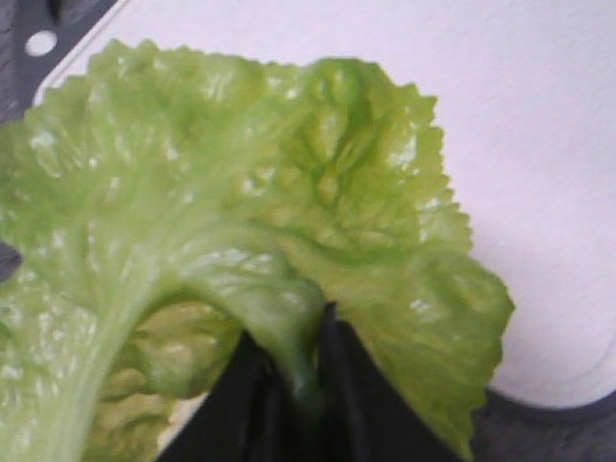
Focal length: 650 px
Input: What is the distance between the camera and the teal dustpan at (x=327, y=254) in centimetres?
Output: I don't see a teal dustpan.
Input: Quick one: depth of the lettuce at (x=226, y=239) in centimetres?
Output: Approximately 11.6 cm.
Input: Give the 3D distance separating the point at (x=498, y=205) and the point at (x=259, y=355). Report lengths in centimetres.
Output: Approximately 21.7 cm.
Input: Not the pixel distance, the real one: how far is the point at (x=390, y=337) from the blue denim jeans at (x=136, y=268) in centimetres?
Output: I can't find the blue denim jeans in this picture.
